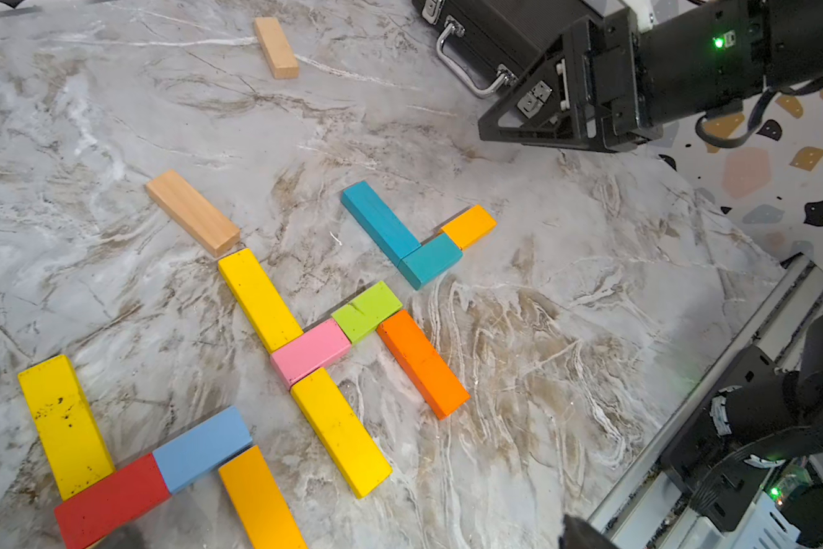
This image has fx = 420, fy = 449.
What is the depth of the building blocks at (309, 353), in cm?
32.9
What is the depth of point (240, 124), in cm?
44.4
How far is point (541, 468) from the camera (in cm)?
34.3
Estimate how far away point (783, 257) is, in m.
0.564
